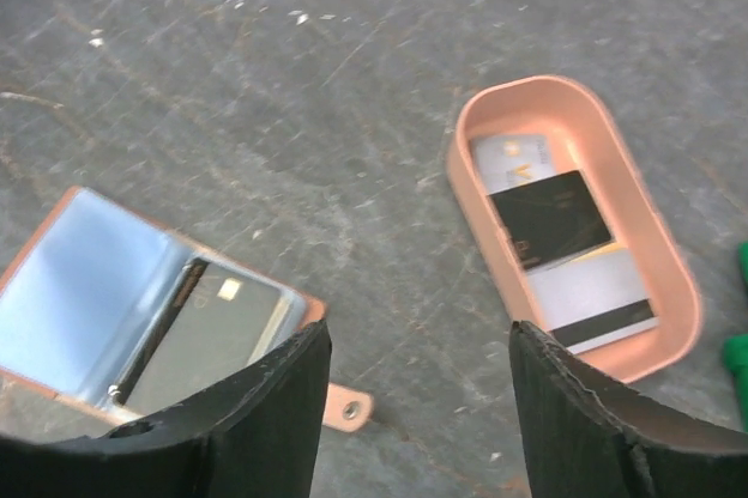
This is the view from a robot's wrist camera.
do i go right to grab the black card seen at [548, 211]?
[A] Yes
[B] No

[A]

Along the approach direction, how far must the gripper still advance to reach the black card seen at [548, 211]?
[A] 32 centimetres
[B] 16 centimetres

[B]

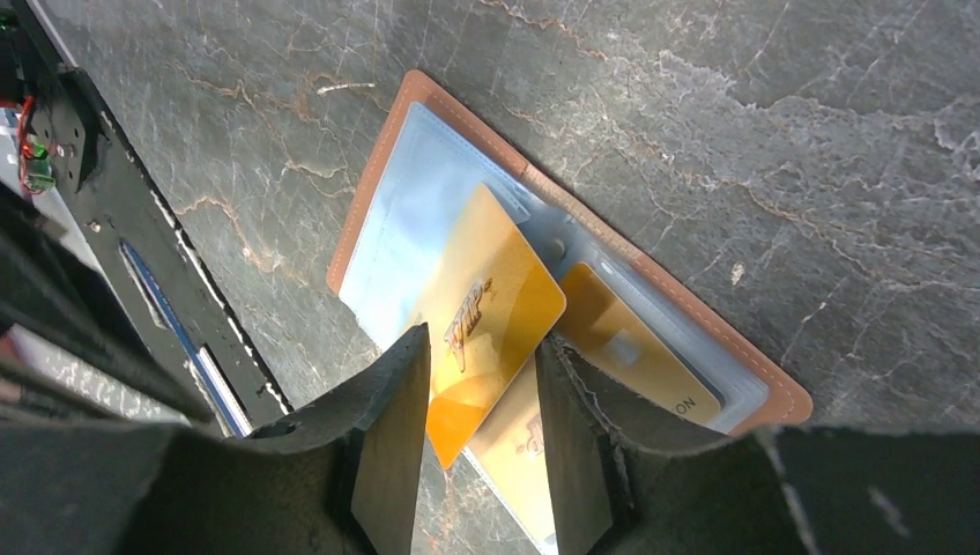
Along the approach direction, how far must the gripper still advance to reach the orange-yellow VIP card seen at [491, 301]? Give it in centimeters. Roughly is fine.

1 centimetre.

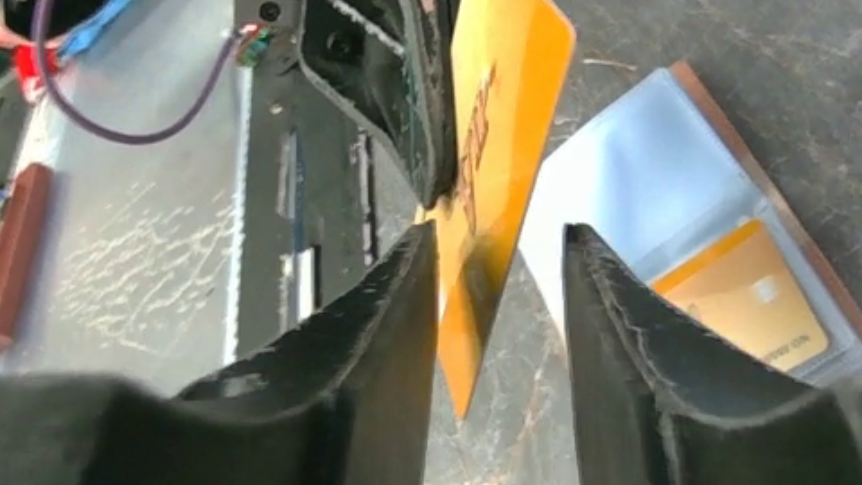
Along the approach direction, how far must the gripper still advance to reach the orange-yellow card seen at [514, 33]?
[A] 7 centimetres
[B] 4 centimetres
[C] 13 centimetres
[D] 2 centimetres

[D]

